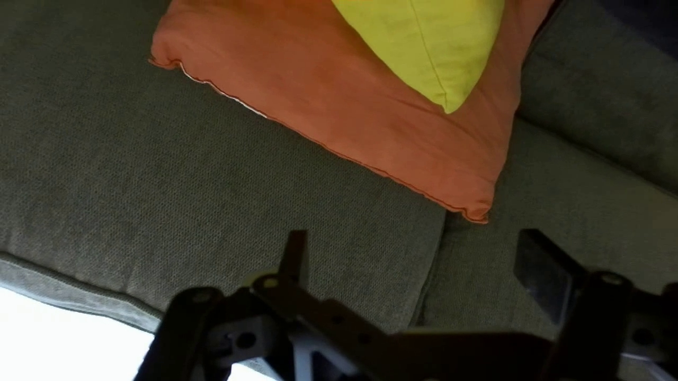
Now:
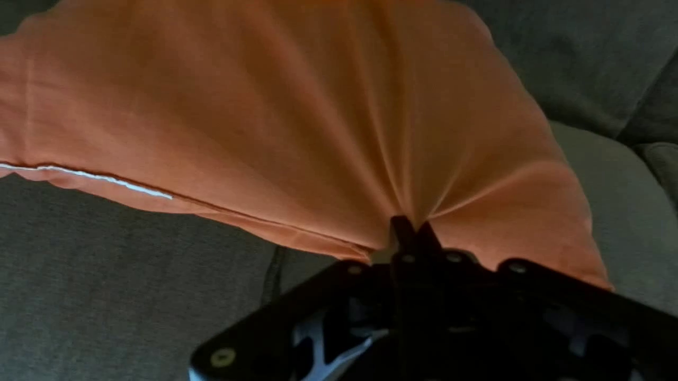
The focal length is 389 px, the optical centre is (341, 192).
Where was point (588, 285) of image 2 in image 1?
on the gripper
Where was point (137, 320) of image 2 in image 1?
hidden
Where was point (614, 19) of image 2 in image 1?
out of view
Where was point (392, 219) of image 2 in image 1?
moved
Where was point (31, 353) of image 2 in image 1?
hidden
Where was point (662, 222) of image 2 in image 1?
out of view
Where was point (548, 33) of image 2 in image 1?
out of view
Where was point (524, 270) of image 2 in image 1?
on the gripper
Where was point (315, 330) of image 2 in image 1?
on the gripper
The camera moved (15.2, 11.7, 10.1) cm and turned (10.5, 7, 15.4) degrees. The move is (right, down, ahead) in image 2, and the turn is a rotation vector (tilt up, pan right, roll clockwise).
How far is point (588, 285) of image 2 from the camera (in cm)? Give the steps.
Match in image 1: it moves with the camera, so can't triangulate
Estimated depth ≈ 11.1 cm
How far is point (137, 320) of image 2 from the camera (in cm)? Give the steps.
Match in image 1: hidden, so can't triangulate
Estimated depth ≈ 29.7 cm
